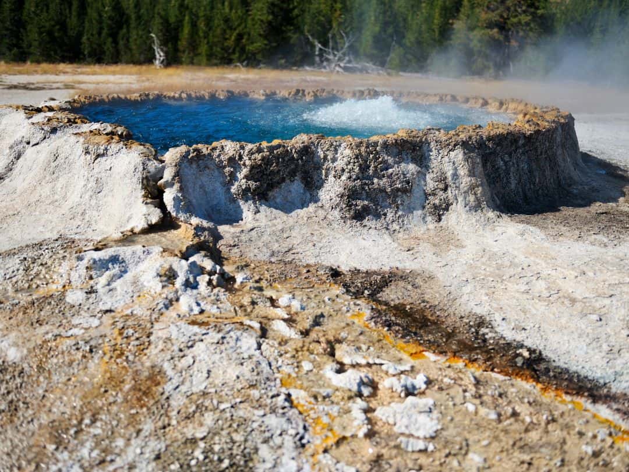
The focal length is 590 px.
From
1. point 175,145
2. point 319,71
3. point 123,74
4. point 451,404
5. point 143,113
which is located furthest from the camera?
point 319,71

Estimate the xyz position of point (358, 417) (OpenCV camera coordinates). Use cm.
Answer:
(42, 172, 564)

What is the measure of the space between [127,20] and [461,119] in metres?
15.6

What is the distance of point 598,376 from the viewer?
6617mm

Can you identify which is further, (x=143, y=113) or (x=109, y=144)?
(x=143, y=113)

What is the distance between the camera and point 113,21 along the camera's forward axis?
2392cm

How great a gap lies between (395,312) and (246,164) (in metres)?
3.53

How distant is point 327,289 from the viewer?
7.96m

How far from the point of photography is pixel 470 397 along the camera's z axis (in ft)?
19.7

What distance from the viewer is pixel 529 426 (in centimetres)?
573

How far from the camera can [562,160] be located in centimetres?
1256

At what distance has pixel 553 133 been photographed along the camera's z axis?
12047 millimetres

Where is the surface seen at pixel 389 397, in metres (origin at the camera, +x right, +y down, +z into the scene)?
(0.75, 1.62, 5.97)

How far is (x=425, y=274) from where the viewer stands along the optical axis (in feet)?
27.8

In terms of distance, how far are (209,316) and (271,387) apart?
4.47 ft

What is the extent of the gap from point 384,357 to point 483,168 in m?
5.08

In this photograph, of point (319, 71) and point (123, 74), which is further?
point (319, 71)

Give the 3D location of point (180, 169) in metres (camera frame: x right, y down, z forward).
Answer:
(-2.07, -1.03, 9.16)

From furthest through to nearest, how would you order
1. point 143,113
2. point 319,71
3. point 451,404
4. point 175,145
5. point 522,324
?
point 319,71 > point 143,113 > point 175,145 > point 522,324 > point 451,404

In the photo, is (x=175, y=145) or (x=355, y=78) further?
(x=355, y=78)

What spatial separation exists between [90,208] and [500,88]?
18.2m

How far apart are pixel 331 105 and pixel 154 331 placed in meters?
11.1

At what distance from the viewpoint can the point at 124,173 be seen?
30.1 ft
